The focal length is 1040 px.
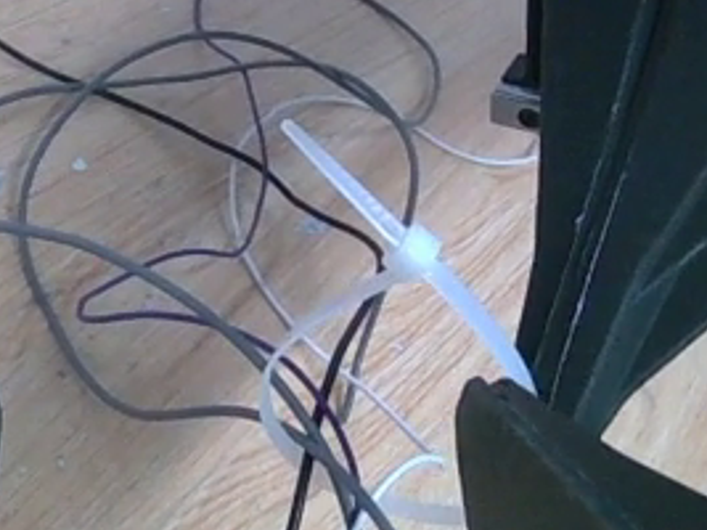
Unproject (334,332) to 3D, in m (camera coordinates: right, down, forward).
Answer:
(-0.007, 0.022, 0.345)

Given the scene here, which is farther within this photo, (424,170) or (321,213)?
(424,170)

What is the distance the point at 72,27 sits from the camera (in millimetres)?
369

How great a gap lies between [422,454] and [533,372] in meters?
0.152

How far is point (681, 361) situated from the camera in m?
0.418

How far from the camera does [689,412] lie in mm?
403

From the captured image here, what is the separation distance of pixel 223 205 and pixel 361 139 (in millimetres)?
76

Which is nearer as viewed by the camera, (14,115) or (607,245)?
(607,245)

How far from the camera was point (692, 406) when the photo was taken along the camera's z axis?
406 millimetres

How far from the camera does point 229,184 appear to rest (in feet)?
1.183

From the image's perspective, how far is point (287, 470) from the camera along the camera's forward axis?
30.5 cm

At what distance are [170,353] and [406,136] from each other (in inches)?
6.05

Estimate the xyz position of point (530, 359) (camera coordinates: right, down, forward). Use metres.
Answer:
(0.031, 0.017, 0.188)

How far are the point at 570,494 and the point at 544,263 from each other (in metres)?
0.090

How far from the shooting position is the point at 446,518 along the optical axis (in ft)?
1.061

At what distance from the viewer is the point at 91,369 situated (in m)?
0.293

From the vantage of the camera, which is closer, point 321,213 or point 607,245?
point 607,245

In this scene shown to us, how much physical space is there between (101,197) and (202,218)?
0.115 ft

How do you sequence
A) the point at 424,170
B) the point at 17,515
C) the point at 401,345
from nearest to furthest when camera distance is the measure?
the point at 17,515
the point at 401,345
the point at 424,170

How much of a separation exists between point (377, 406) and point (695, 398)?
0.141 m

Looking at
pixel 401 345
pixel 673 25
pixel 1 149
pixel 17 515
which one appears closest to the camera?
pixel 673 25

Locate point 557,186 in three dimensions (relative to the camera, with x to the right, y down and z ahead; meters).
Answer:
(0.035, -0.014, 0.187)

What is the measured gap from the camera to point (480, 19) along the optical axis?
492 mm
